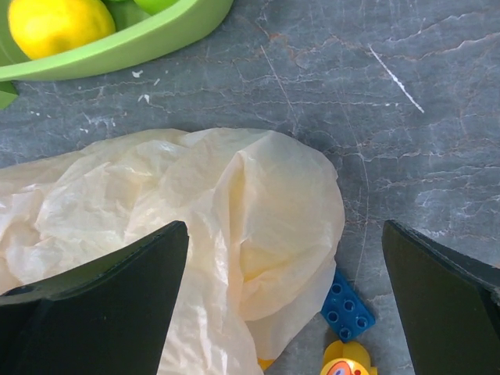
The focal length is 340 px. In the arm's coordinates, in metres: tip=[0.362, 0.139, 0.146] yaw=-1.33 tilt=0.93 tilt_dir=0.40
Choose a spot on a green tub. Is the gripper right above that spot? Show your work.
Green tub: pixel (149, 37)
Spot straight below the gripper: (319, 213)
Gap right in the picture ≈ -0.107 m
Gap up in the picture ≈ 0.124 m
Picture right, in the arm's axes = (cos(yaw), sin(yaw)) = (cos(-1.33), sin(-1.33)) = (0.238, -0.971)
Picture up, in the arm's axes = (-sin(yaw), cos(yaw)) = (0.971, 0.238)
Move = gap right × picture right + gap up × picture up = -0.107 × (0.238, -0.971) + 0.124 × (0.971, 0.238) = (0.095, 0.133) m
New position = tip + move = (0.362, 0.139) + (0.095, 0.133) = (0.457, 0.272) m
Length of the move = √(0.095² + 0.133²) = 0.163 m
Lined up (within 0.02 m)? 0.163 ≥ 0.02, so no
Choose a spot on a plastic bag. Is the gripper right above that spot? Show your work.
Plastic bag: pixel (241, 183)
Spot straight below the gripper: (319, 213)
Gap right in the picture ≈ -0.042 m
Gap up in the picture ≈ 0.023 m
Picture right, in the arm's axes = (cos(yaw), sin(yaw)) = (cos(-1.33), sin(-1.33)) = (0.238, -0.971)
Picture up, in the arm's axes = (-sin(yaw), cos(yaw)) = (0.971, 0.238)
Move = gap right × picture right + gap up × picture up = -0.042 × (0.238, -0.971) + 0.023 × (0.971, 0.238) = (0.012, 0.046) m
New position = tip + move = (0.362, 0.139) + (0.012, 0.046) = (0.374, 0.185) m
Length of the move = √(0.012² + 0.046²) = 0.048 m
Lined up (within 0.02 m)? 0.048 ≥ 0.02, so no
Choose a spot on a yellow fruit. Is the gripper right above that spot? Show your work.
Yellow fruit: pixel (53, 25)
Spot straight below the gripper: (319, 213)
Gap right in the picture ≈ -0.198 m
Gap up in the picture ≈ 0.147 m
Picture right, in the arm's axes = (cos(yaw), sin(yaw)) = (cos(-1.33), sin(-1.33)) = (0.238, -0.971)
Picture up, in the arm's axes = (-sin(yaw), cos(yaw)) = (0.971, 0.238)
Move = gap right × picture right + gap up × picture up = -0.198 × (0.238, -0.971) + 0.147 × (0.971, 0.238) = (0.096, 0.227) m
New position = tip + move = (0.362, 0.139) + (0.096, 0.227) = (0.458, 0.366) m
Length of the move = √(0.096² + 0.227²) = 0.246 m
Lined up (within 0.02 m)? 0.246 ≥ 0.02, so no
